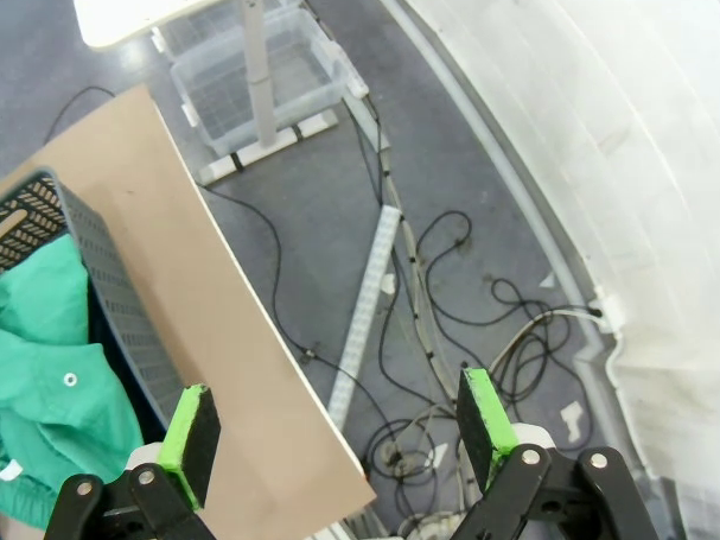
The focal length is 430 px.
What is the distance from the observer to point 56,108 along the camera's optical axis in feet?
4.415

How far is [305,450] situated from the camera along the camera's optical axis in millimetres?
447

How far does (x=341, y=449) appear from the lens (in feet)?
1.481

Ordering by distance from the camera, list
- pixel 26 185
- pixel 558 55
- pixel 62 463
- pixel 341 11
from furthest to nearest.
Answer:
pixel 341 11 > pixel 558 55 > pixel 26 185 > pixel 62 463

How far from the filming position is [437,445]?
4.331ft

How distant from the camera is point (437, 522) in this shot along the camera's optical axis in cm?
125.9

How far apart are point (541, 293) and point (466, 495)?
750 mm

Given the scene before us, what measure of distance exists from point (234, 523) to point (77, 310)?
302 millimetres

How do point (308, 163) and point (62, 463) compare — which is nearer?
point (62, 463)

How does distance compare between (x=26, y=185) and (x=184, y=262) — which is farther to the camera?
(x=184, y=262)

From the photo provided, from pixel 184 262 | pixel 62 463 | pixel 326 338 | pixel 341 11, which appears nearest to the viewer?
pixel 62 463

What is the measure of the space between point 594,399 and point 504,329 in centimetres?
47.6

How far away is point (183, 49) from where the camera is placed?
140.2 centimetres

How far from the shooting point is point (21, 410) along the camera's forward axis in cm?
24.1

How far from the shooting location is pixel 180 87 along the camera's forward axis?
126.3 centimetres

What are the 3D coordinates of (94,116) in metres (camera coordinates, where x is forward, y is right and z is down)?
(0.470, -0.350, -0.204)

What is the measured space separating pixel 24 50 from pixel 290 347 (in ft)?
6.038

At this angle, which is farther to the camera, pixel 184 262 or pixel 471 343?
pixel 471 343

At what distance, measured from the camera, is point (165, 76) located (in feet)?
4.637

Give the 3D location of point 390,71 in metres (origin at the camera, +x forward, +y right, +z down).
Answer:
(1.510, 0.116, -0.746)

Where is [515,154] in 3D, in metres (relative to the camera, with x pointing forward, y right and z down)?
(1.445, 0.555, -0.414)

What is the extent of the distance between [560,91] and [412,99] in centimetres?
57.1

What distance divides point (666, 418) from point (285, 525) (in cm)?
131.5
